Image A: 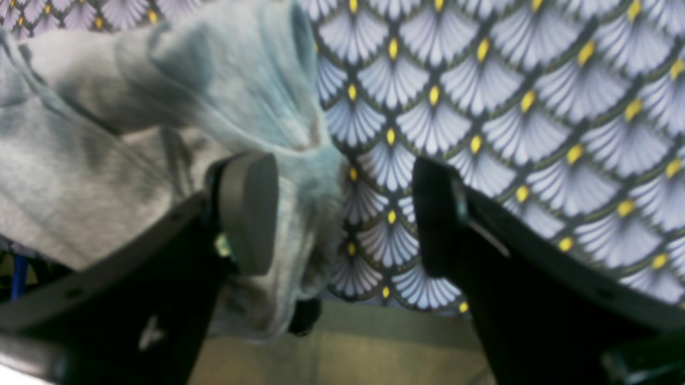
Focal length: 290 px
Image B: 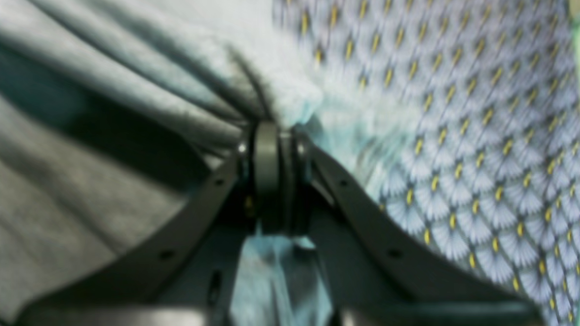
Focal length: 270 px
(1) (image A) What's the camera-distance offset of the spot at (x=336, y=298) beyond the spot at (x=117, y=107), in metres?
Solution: Around 0.032 m deeper.
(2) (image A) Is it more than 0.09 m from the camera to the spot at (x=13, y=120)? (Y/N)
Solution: Y.
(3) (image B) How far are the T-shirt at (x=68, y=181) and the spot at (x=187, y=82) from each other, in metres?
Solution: Approximately 0.072 m.
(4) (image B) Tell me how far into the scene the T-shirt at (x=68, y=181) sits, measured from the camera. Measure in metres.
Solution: About 0.121 m.
